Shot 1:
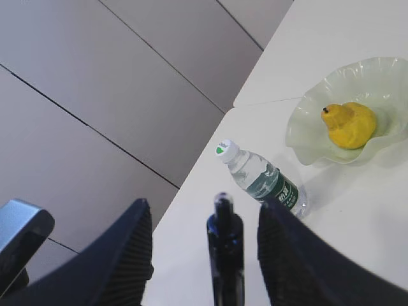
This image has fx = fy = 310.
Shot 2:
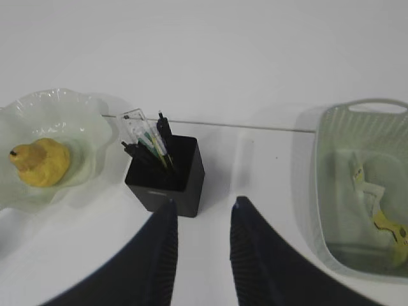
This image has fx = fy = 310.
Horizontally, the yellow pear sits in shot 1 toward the right.
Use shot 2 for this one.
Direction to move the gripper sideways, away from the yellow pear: right.
